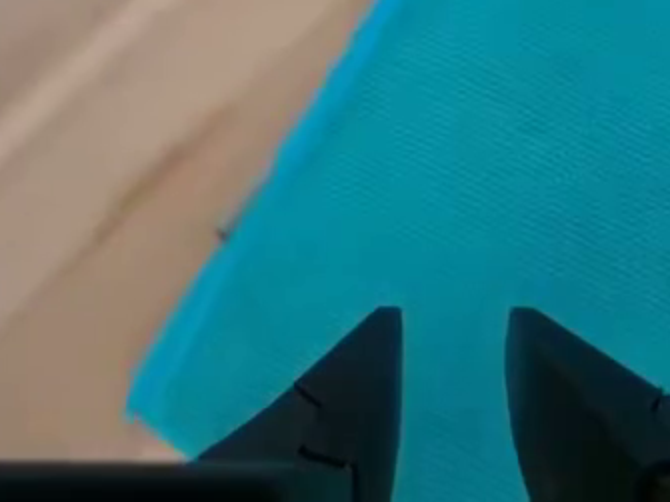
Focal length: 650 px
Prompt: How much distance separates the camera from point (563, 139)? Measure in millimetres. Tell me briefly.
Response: Judging by eye, point (563, 139) is 154 mm from the camera.

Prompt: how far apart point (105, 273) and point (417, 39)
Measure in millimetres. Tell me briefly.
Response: Going straight from point (105, 273) to point (417, 39) covers 99 mm.

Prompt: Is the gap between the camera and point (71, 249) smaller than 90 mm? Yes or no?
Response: no

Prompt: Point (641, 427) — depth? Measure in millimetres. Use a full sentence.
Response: From where the picture was taken, point (641, 427) is about 63 mm away.

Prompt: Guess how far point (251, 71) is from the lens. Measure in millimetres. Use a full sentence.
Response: Relative to the camera, point (251, 71) sits at a depth of 173 mm.

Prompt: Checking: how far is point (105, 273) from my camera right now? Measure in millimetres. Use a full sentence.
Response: In this image, the depth of point (105, 273) is roughly 169 mm.

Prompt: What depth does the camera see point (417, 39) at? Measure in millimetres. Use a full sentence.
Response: The estimated depth of point (417, 39) from the camera is 164 mm.

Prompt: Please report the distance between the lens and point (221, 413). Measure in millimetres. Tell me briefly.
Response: Point (221, 413) has a depth from the camera of 156 mm.

